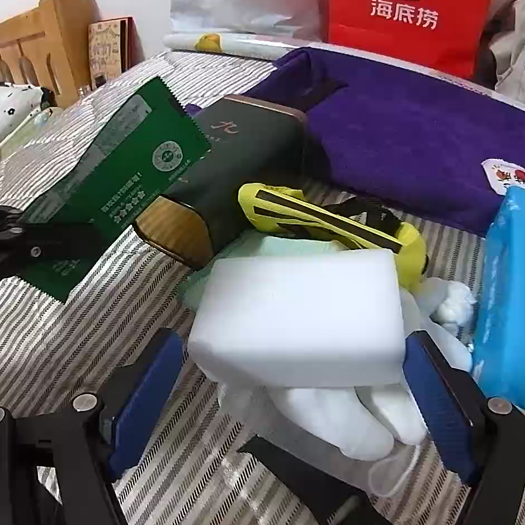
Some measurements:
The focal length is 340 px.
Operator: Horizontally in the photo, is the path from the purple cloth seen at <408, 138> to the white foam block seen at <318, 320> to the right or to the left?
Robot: Left.
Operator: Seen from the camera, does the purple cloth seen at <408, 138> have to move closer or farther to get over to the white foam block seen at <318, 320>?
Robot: Closer.
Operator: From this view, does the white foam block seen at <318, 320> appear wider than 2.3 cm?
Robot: Yep.
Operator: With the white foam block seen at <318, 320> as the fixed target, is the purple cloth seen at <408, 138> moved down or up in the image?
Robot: Down.
